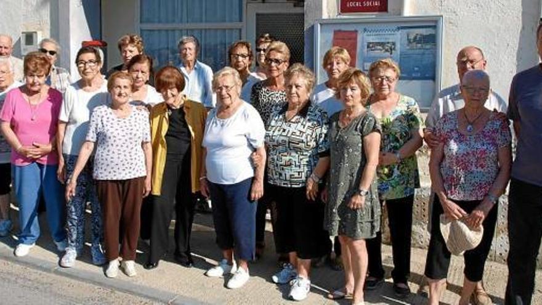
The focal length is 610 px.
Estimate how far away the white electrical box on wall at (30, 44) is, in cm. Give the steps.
Edges: (24, 31), (24, 55)
True size ≈ 29.2 cm
Size in pixels = 55 − 31 = 24 px
Distance = focal length × true size ÷ size in pixels = 610 × 29.2 ÷ 24 = 742.2 cm
